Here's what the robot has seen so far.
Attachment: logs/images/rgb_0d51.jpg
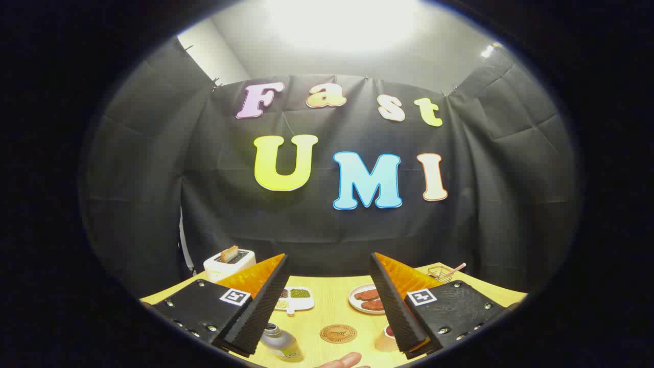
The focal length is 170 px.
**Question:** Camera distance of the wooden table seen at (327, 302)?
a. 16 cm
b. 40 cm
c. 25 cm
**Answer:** b

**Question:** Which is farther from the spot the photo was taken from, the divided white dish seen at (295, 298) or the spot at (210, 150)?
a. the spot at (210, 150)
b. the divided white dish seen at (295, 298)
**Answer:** a

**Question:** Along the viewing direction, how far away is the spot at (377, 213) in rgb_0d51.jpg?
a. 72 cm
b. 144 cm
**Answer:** a

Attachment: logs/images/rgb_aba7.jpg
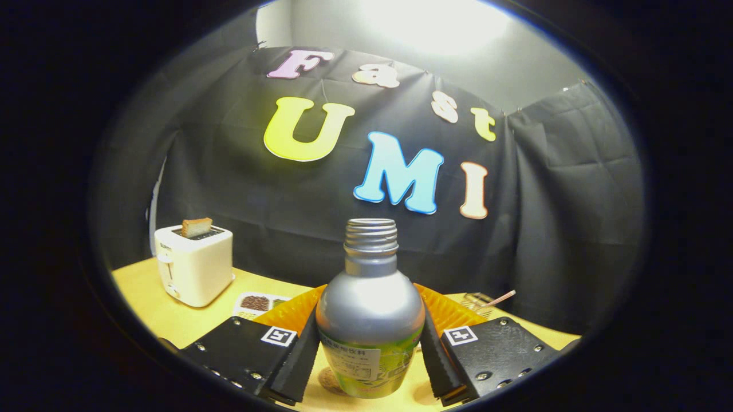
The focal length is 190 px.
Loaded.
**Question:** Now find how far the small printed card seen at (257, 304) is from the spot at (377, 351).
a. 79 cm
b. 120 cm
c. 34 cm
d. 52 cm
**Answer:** c

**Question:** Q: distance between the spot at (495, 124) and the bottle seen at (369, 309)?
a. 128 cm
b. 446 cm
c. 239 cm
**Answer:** a

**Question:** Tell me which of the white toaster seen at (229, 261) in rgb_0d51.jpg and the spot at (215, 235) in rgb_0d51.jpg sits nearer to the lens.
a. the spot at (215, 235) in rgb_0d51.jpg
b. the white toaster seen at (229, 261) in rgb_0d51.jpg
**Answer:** b

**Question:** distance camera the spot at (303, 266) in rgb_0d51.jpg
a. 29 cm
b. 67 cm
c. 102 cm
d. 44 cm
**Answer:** b

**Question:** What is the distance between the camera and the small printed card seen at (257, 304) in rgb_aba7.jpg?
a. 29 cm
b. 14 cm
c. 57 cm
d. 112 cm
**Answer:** a

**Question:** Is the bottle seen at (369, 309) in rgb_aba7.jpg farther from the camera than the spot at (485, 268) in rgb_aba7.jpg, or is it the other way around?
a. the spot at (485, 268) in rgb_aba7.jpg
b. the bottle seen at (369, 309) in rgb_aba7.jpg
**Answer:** a

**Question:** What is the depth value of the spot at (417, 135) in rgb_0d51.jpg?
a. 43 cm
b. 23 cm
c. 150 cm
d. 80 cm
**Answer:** d

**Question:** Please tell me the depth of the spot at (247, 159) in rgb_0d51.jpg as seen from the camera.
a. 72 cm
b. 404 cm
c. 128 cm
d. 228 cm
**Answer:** a

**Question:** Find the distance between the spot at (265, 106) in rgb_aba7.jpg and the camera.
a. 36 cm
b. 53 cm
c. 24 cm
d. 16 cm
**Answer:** b

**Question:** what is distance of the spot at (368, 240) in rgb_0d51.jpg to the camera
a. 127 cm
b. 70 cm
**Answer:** b

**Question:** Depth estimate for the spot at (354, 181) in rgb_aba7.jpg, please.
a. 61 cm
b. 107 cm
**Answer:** a

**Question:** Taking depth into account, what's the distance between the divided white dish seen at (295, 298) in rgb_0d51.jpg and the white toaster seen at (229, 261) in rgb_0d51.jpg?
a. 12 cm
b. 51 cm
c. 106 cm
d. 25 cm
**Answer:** d

